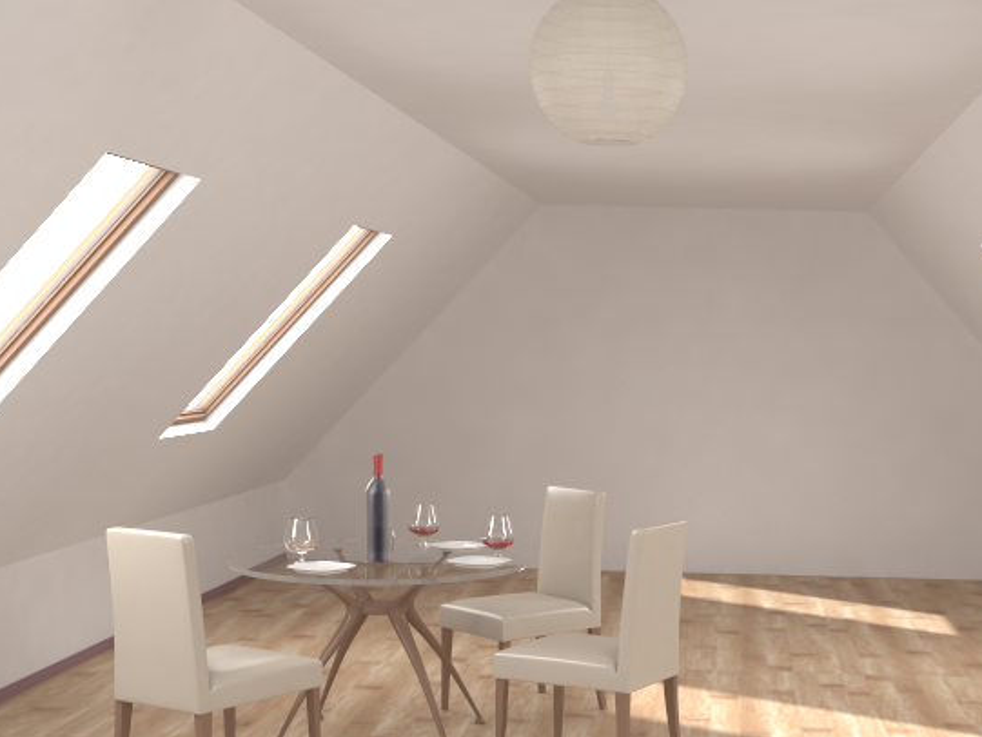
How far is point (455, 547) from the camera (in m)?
6.878
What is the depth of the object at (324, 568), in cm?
617.8
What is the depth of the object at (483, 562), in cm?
643.4
